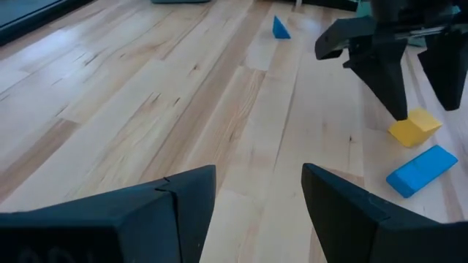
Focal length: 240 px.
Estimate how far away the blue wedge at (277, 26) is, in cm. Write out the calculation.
Real size ≈ 4.1 cm
Endpoints: (273, 18), (283, 39)
Size in pixels = √((283 - 273)² + (39 - 18)²) = 23 px
Depth = focal length · real size / size in pixels = 240 · 4.1 / 23 = 42.8 cm
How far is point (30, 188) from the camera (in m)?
0.216
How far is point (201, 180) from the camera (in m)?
0.085
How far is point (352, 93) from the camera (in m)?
0.327
